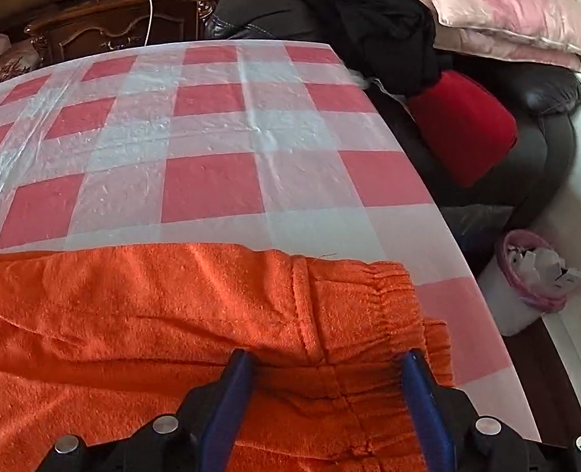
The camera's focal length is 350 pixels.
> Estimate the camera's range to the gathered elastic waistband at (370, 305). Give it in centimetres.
Approx. 12.8 centimetres.
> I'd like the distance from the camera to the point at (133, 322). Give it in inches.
Approx. 4.9 inches.
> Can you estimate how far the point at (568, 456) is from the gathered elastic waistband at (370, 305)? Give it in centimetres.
Approx. 8.8 centimetres.
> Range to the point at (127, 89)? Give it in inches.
Approx. 11.0 inches.
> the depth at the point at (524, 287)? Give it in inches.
Approx. 26.1 inches.
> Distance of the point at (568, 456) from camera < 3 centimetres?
No.
